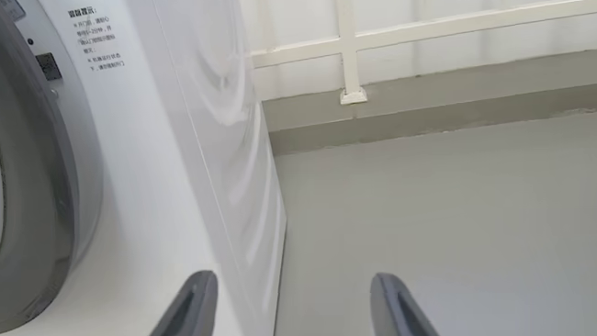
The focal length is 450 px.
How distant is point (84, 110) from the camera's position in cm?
38.1

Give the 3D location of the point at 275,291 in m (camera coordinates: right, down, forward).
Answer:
(-0.037, 0.199, 0.724)

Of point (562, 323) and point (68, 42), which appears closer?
point (68, 42)

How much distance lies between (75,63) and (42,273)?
0.189m

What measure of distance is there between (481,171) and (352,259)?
370 millimetres

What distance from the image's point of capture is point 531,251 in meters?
0.736

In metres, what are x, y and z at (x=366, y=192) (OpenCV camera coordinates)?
(0.142, 0.052, 0.975)

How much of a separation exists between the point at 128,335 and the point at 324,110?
81.4cm

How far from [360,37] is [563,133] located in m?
0.516

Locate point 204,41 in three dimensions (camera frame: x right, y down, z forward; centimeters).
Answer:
(-10.2, -13.6, 50.0)

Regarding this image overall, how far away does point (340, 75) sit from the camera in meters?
1.291

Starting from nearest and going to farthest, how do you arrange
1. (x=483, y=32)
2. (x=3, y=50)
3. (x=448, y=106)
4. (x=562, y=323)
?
(x=3, y=50) → (x=562, y=323) → (x=448, y=106) → (x=483, y=32)

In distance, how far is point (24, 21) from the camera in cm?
34.3

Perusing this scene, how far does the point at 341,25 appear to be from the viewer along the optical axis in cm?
114.1

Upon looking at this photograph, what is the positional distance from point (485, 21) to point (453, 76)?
0.172 meters

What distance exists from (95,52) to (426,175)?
78.0 centimetres

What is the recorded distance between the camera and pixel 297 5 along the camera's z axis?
3.855ft

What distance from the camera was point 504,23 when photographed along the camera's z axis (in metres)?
1.163

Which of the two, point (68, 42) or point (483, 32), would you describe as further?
point (483, 32)

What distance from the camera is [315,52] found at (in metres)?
1.173

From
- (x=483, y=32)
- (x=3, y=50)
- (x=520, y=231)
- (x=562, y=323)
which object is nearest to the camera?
(x=3, y=50)

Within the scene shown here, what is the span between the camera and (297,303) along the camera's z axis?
72.0 cm
